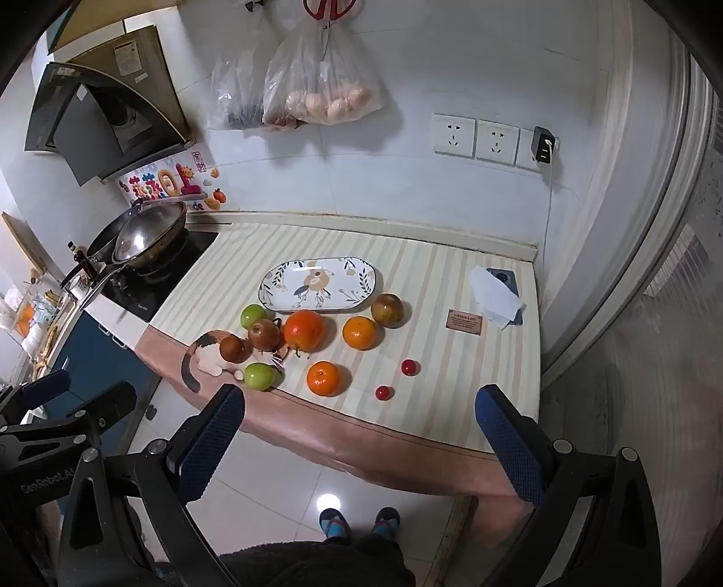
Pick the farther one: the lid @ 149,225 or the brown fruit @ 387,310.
lid

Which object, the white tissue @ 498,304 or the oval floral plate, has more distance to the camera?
oval floral plate

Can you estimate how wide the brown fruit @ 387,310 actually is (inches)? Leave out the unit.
2.5

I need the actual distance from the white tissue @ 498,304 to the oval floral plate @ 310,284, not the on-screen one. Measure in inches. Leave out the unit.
16.6

